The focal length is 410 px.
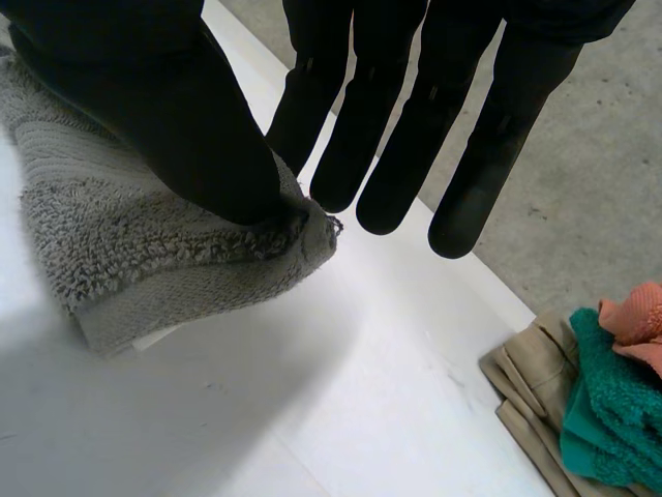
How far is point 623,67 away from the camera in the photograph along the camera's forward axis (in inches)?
20.67

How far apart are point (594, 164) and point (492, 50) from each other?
0.214 meters

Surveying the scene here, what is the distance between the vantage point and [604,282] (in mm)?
587

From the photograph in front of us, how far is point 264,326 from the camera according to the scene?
0.206m

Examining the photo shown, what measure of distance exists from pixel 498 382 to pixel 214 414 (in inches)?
9.75

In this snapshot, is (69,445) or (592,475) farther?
(592,475)

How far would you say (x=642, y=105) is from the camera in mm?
525

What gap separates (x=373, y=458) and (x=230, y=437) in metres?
0.076

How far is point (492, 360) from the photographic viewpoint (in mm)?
337

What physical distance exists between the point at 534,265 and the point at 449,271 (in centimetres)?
22.6

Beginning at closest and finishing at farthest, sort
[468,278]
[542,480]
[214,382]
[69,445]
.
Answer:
[69,445], [214,382], [542,480], [468,278]

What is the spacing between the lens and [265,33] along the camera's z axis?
27.63 inches

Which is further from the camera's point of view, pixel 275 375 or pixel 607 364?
pixel 607 364

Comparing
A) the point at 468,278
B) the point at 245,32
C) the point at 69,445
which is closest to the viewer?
the point at 69,445

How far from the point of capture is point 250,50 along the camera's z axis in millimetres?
611

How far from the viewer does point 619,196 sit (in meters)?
0.558

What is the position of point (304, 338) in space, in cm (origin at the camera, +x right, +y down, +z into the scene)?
(-1.2, 5.0, 22.0)

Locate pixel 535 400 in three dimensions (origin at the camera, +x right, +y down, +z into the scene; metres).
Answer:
(0.151, 0.113, 0.294)

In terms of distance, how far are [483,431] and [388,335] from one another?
3.53 inches

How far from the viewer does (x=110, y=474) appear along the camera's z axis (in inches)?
4.76

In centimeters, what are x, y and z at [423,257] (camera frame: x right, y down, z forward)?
(10.5, 1.3, 44.5)

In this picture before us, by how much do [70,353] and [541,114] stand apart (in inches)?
24.59

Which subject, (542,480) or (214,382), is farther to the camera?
(542,480)
